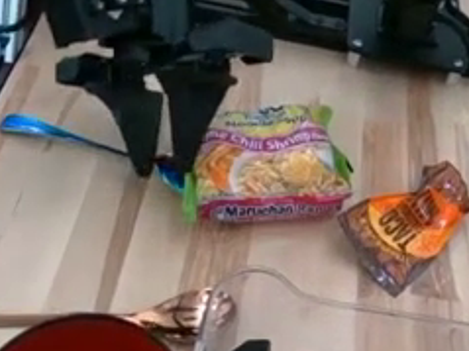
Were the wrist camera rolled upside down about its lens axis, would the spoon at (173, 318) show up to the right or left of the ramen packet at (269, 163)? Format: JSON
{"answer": "right"}

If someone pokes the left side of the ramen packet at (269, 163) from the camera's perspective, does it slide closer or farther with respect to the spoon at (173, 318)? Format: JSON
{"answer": "farther"}

